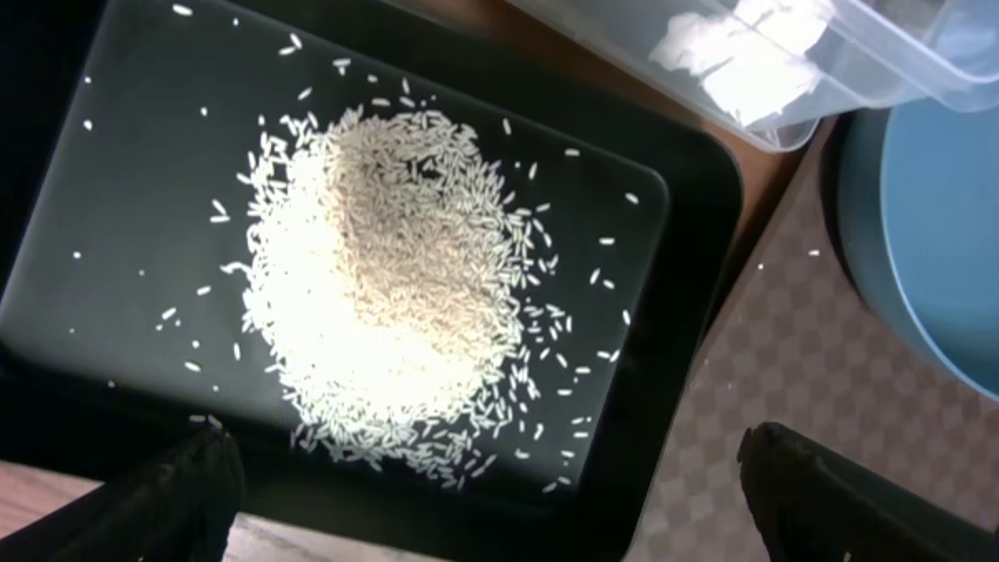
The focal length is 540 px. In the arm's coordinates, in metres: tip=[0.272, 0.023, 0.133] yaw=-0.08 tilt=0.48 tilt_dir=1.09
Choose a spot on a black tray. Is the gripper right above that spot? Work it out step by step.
Black tray: at (87, 434)
Where the gripper would land: (419, 336)
Gap right in the picture ≈ -0.125 m
Gap up in the picture ≈ -0.035 m
Picture right, in the arm's axes = (cos(yaw), sin(yaw)) = (cos(-0.08), sin(-0.08)) = (0.997, -0.080)
Picture up, in the arm's axes = (-sin(yaw), cos(yaw)) = (0.080, 0.997)
Move = gap right × picture right + gap up × picture up = -0.125 × (0.997, -0.080) + (-0.035) × (0.080, 0.997) = (-0.127, -0.025) m
Target = tip + move = (0.272, 0.023) + (-0.127, -0.025) = (0.145, -0.002) m
Length of the move = √((-0.127)² + (-0.025)²) = 0.129 m
Lined up (within 0.02 m)? 0.129 ≥ 0.02, so no
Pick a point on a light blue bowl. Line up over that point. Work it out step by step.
Light blue bowl: at (928, 155)
Where the gripper would land: (419, 336)
Gap right in the picture ≈ 0.258 m
Gap up in the picture ≈ 0.089 m
Picture right, in the arm's axes = (cos(yaw), sin(yaw)) = (cos(-0.08), sin(-0.08)) = (0.997, -0.080)
Picture up, in the arm's axes = (-sin(yaw), cos(yaw)) = (0.080, 0.997)
Move = gap right × picture right + gap up × picture up = 0.258 × (0.997, -0.080) + 0.089 × (0.080, 0.997) = (0.264, 0.068) m
Target = tip + move = (0.272, 0.023) + (0.264, 0.068) = (0.536, 0.091) m
Length of the move = √(0.264² + 0.068²) = 0.273 m
Lined up before the move (within 0.02 m)? 0.273 ≥ 0.02, so no
